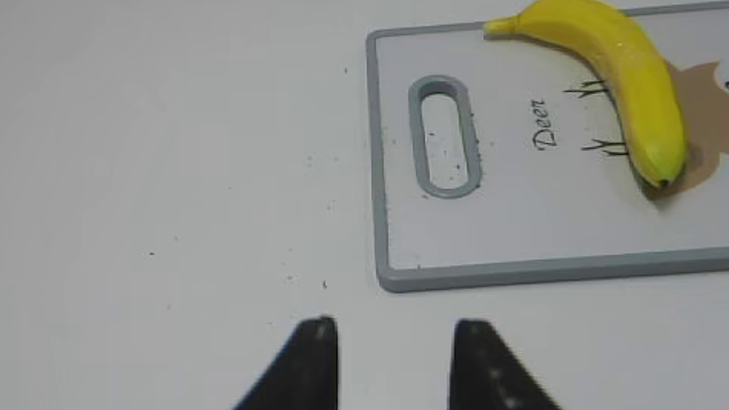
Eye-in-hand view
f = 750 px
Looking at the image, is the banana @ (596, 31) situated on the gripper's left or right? Right
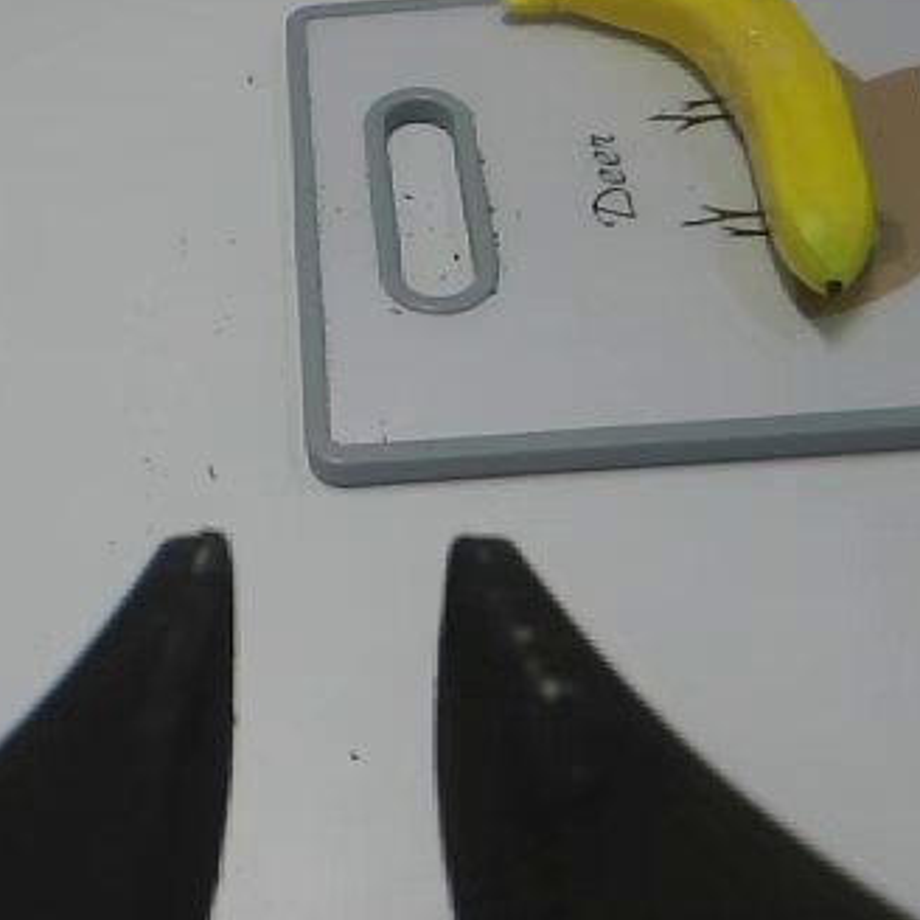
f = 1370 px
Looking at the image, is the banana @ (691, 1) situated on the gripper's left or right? Right
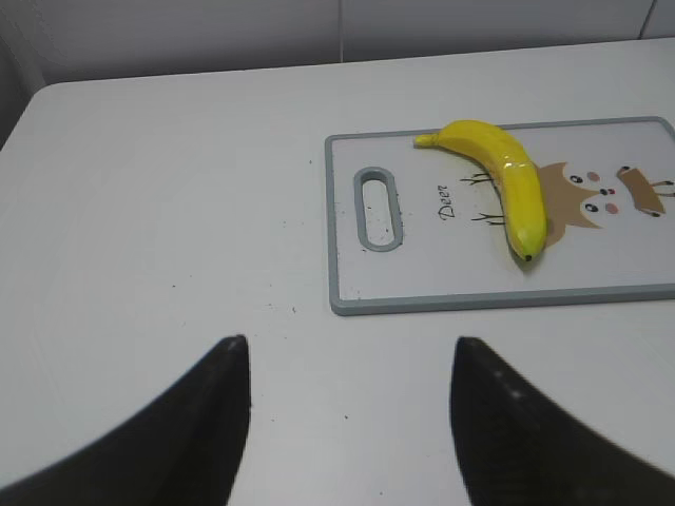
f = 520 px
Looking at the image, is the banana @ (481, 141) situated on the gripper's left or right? Right
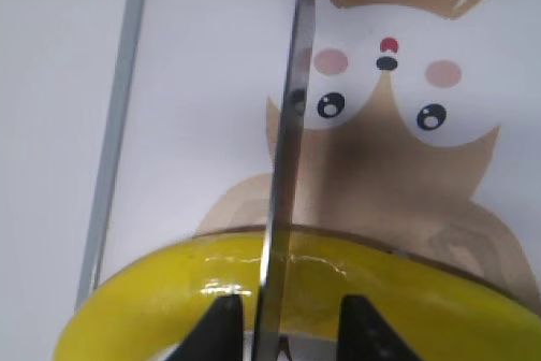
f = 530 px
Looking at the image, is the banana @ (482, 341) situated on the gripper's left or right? Right
